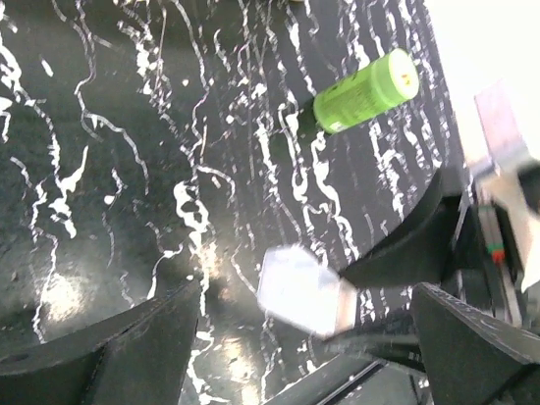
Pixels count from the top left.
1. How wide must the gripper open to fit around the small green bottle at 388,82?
4.8 centimetres
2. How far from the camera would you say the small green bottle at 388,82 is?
36.5 centimetres
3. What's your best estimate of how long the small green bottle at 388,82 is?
11.6 centimetres
